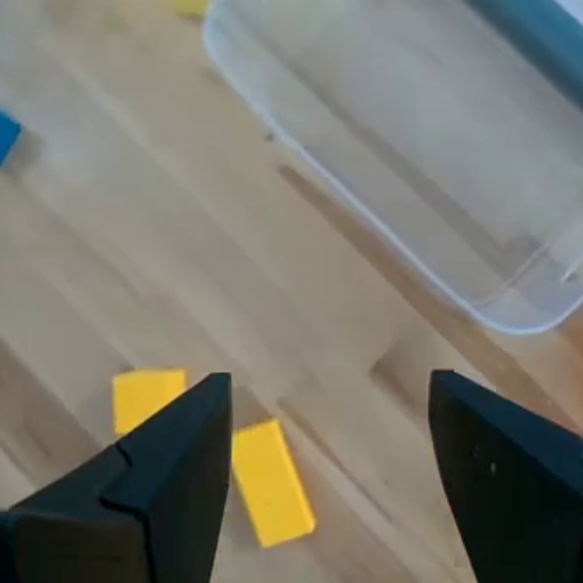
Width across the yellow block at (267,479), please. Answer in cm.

3.0 centimeters

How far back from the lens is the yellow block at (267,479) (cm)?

29.5 centimeters

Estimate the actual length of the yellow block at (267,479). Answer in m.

0.060 meters

